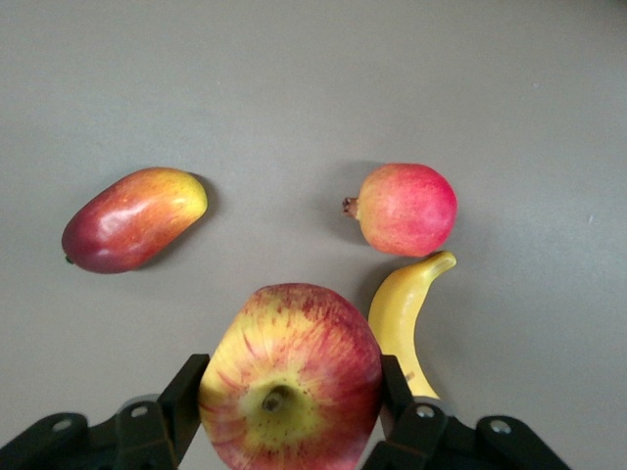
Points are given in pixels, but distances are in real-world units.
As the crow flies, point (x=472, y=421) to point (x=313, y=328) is 31.3 cm.
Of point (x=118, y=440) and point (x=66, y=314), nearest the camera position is point (x=118, y=440).
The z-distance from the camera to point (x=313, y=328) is 13.0 cm.
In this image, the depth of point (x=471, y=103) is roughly 33.0 cm.
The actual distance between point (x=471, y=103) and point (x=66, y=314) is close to 41.6 cm.
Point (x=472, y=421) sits 36.3 cm from the camera.
